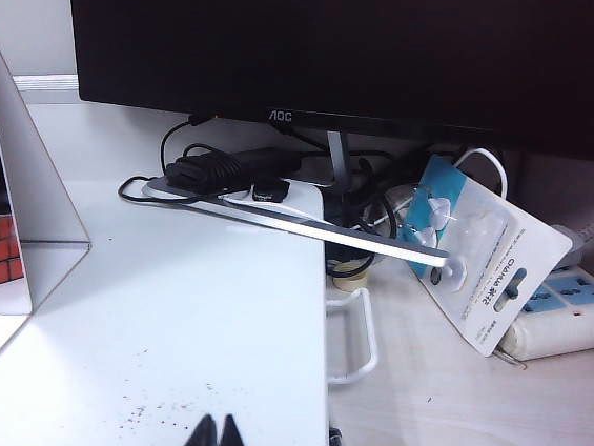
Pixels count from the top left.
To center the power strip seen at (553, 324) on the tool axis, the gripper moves 21.2 cm to the right and 15.3 cm down.
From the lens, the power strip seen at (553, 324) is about 34.4 cm away.
